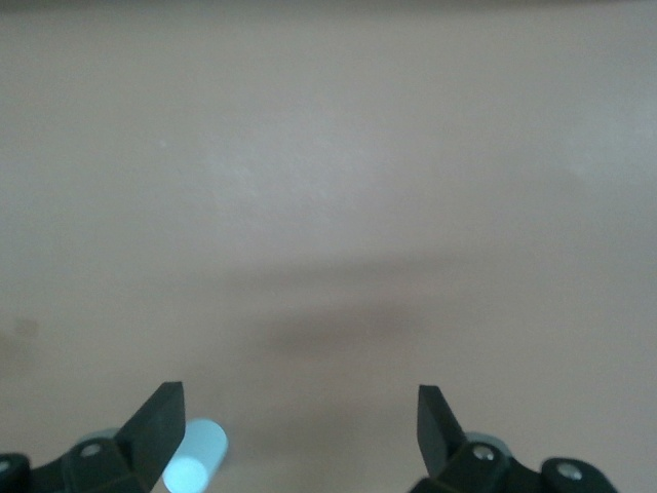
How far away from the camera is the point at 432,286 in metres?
0.595

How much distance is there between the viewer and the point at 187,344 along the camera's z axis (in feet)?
1.907

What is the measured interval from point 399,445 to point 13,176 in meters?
0.685

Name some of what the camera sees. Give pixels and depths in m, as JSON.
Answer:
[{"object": "blue cup", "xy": [194, 458], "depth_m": 0.466}]

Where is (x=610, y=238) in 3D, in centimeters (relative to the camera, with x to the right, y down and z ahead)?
(43.0, -1.4, 60.6)

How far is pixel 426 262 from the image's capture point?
59.2 centimetres

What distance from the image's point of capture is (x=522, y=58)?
572 mm

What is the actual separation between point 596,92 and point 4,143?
0.847 metres

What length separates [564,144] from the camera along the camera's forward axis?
1.928 feet

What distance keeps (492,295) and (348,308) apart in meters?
0.220

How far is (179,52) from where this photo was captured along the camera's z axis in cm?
54.2

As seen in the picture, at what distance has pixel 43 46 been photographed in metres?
0.531

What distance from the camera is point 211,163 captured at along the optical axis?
0.560 meters

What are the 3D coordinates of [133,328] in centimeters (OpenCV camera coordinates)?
(-28.7, 11.6, 57.4)

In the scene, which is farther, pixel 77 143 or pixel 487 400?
pixel 487 400

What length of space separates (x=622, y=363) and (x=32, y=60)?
3.200 ft

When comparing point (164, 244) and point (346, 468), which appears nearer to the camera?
point (164, 244)

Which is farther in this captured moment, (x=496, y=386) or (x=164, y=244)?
(x=496, y=386)
